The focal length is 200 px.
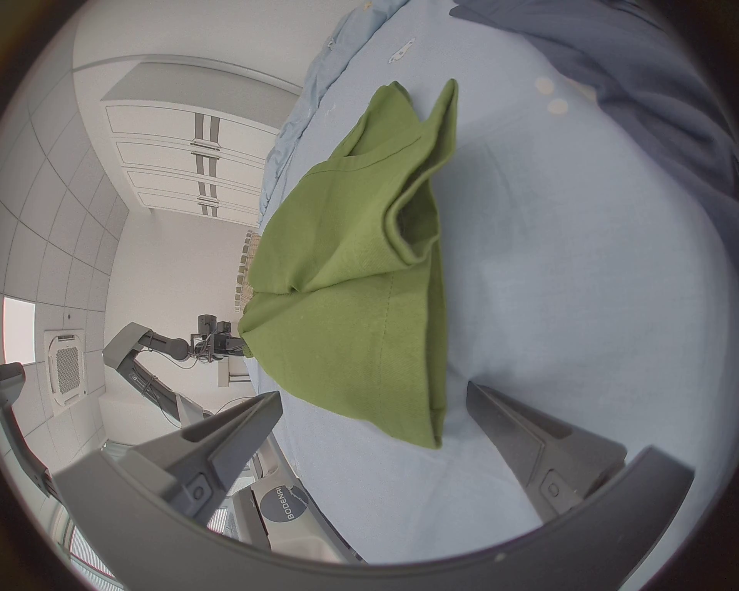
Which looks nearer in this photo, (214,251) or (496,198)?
(496,198)

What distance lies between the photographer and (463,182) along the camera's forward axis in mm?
84

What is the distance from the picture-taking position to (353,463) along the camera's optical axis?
0.128m

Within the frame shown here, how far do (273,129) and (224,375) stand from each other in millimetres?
3382

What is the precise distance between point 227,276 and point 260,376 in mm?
2703

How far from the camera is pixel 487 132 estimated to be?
73 millimetres

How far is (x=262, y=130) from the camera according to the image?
3.223 ft

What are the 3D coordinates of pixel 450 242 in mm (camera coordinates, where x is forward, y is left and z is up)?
(90, -39, 26)

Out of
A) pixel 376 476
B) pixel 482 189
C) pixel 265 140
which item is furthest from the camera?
pixel 265 140

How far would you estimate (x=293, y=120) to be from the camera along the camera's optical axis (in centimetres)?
54.6

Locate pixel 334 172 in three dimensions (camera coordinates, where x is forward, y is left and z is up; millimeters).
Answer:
(162, 31, 112)

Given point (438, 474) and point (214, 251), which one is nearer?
point (438, 474)

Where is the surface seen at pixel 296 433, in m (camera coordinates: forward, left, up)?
(0.230, 0.098, -0.187)

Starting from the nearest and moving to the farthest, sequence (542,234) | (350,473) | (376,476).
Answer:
(542,234)
(376,476)
(350,473)

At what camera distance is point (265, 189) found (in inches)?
36.64

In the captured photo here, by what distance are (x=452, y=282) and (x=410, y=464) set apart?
0.100 m

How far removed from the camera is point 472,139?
80mm

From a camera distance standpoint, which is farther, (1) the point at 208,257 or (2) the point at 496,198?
(1) the point at 208,257

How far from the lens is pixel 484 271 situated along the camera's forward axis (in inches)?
2.94

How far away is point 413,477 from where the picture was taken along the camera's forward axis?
85 millimetres

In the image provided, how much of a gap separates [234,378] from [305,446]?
359.8cm

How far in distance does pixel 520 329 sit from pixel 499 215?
0.047 meters
